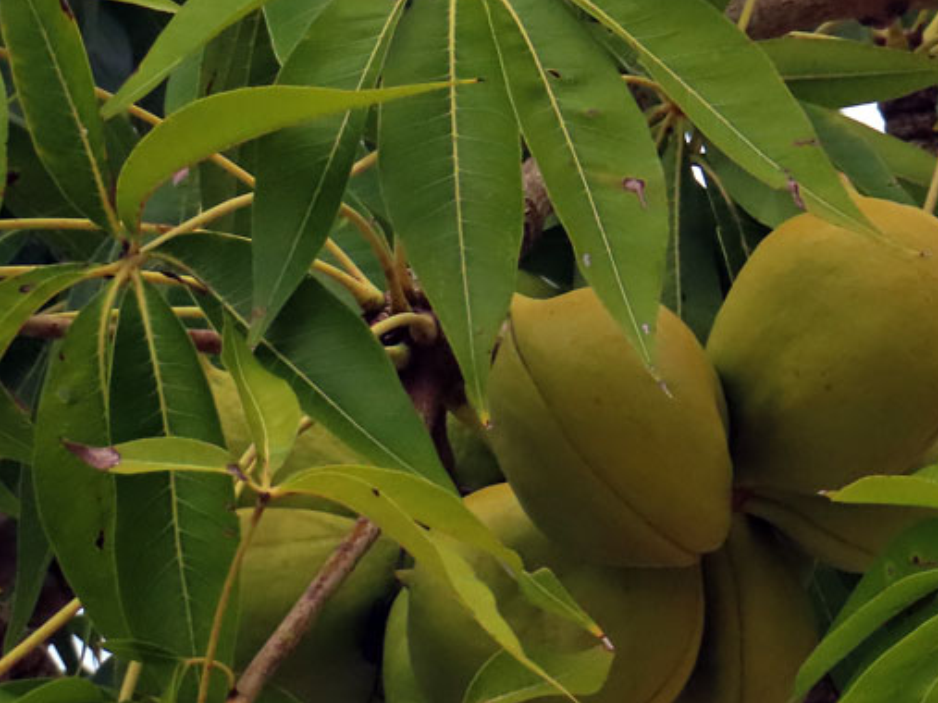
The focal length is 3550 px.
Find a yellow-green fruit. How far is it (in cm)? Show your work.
Location: (602, 592)
Opposite edges: (406, 615), (694, 661)
Apparent size = √((694 − 406)² + (661 − 615)²) = 292 px
True size ≈ 9.0 cm
Distance = focal length × true size / apparent size = 3550 × 9.0 / 292 = 109.4 cm
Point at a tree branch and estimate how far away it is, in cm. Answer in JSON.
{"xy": [283, 639], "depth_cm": 100.1}
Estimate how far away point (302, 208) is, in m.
0.966
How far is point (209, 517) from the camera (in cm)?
97.4
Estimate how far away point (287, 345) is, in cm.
98.0
